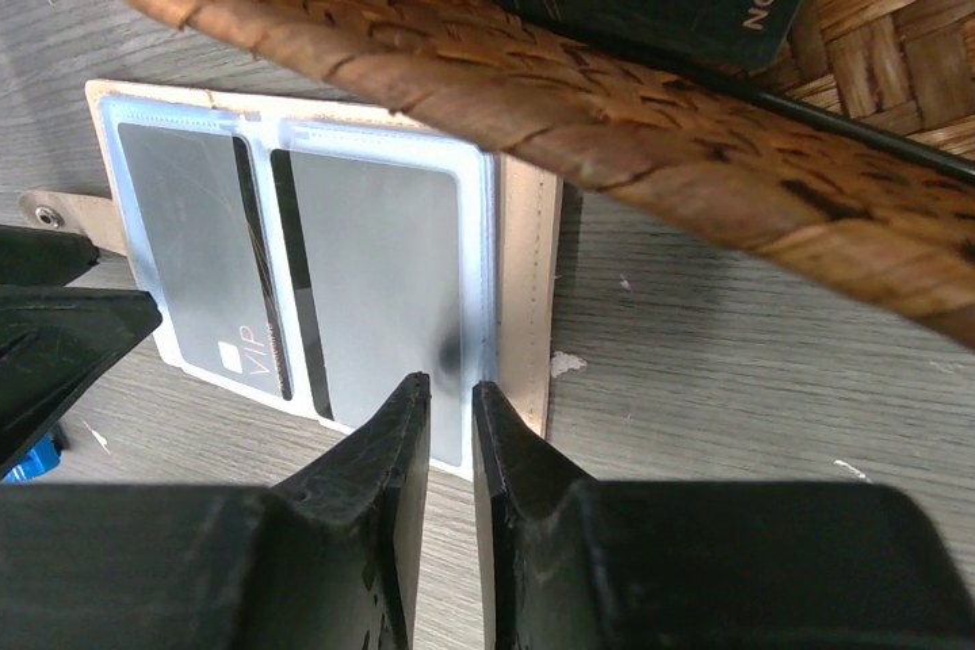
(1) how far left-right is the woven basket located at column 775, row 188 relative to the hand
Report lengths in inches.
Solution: right by 1.0 inches
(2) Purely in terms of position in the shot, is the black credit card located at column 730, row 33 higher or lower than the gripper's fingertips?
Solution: higher
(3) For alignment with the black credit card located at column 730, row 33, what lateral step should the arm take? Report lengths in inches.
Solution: right by 1.7 inches
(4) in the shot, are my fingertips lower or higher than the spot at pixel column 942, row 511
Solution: higher
